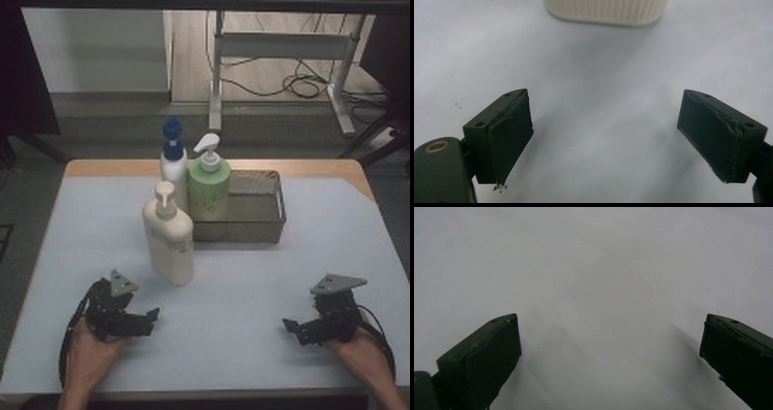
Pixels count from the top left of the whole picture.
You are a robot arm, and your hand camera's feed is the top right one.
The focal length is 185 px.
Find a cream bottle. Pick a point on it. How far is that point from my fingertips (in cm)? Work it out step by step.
Where the fingertips would meet: at (609, 104), depth ≈ 11.2 cm
Cream bottle: at (607, 10), depth ≈ 13.3 cm
Ahead = object depth - fingertip depth = 13.3 - 11.2 = 2.1 cm
Right of the fingertips ≈ 0.0 cm
Down from the fingertips ≈ -6.8 cm
Distance = √(ahead² + right² + down²) = √(2.1² + 0.0² + (-6.8)²) = 7.1 cm
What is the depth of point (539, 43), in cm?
13.7
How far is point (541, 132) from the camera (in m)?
0.111
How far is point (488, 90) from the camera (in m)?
0.122
